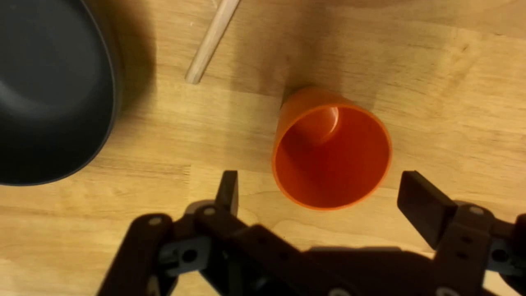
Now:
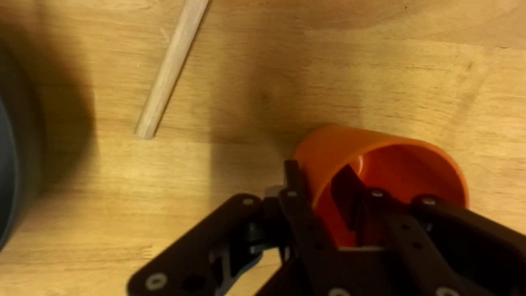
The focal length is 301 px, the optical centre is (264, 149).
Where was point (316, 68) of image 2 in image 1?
[332, 38]
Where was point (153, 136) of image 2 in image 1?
[198, 82]
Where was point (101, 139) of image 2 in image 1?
[159, 80]
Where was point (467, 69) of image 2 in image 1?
[462, 50]
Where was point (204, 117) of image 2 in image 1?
[238, 71]
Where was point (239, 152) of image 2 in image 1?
[263, 101]
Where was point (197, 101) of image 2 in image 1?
[234, 57]
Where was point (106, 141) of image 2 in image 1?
[162, 82]
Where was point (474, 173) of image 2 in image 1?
[455, 139]
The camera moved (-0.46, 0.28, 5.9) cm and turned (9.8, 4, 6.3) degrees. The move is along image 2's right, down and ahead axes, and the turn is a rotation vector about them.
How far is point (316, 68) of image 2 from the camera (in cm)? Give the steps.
Same point in image 1: (332, 38)
Lens distortion: small
Without the rotation = (332, 38) rotated by (-9.8, -4, -6.3) degrees = (298, 89)
Disparity in y = 89 - 68 = 21 px
Pixels from centre = 89 - 149 = -60 px
Depth = (focal length · move down - pixels from centre · move ahead) / disparity = (301 · 0.28 - (-60) · 5.9) / 21 = (84.28 - (-354)) / 21 = 438.28 / 21 = 20.9 cm
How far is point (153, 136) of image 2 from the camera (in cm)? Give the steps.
Same point in image 1: (198, 82)
Lens distortion: small
Without the rotation = (198, 82) rotated by (-9.8, -4, -6.3) degrees = (173, 142)
Disparity in x = 173 - 153 = 20 px
Pixels from centre = 173 - 264 = -91 px
Depth = (focal length · move right - pixels from centre · move ahead) / disparity = (301 · (-0.46) - (-91) · 5.9) / 20 = (-138.46 - (-536.9)) / 20 = 398.44 / 20 = 19.9 cm
